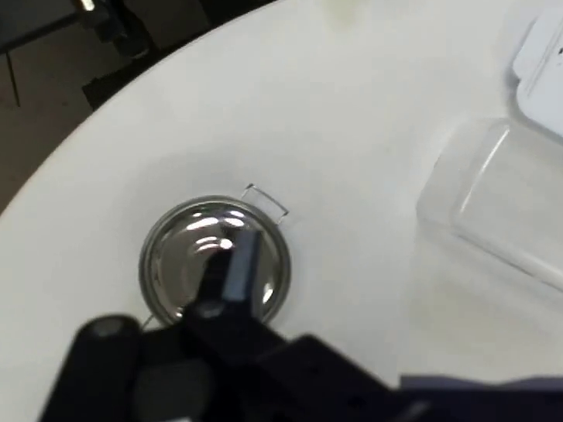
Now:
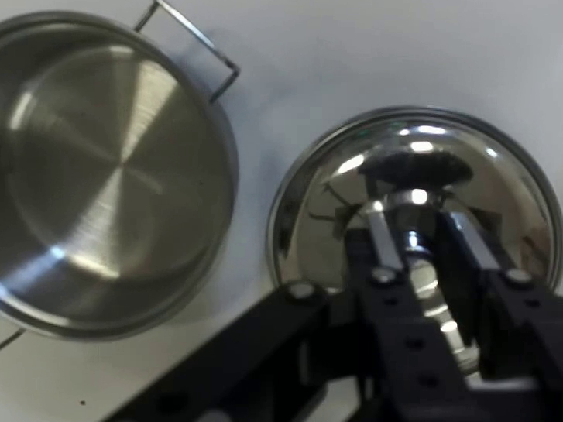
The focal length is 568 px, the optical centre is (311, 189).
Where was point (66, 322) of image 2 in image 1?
hidden
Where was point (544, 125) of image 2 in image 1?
[411, 234]
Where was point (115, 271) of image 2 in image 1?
hidden
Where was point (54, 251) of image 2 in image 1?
hidden
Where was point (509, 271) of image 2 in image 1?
on the gripper
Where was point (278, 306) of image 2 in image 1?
on the gripper
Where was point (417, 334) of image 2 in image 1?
on the gripper
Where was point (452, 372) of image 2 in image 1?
on the gripper
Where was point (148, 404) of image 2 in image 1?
on the gripper
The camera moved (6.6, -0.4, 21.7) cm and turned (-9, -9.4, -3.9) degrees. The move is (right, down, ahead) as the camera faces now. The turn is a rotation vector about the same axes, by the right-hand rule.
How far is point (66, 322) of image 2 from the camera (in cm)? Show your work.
Same point in image 1: hidden, so can't triangulate
Depth ≈ 17.8 cm
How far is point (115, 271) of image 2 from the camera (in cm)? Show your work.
Same point in image 1: hidden, so can't triangulate
Depth ≈ 20.8 cm
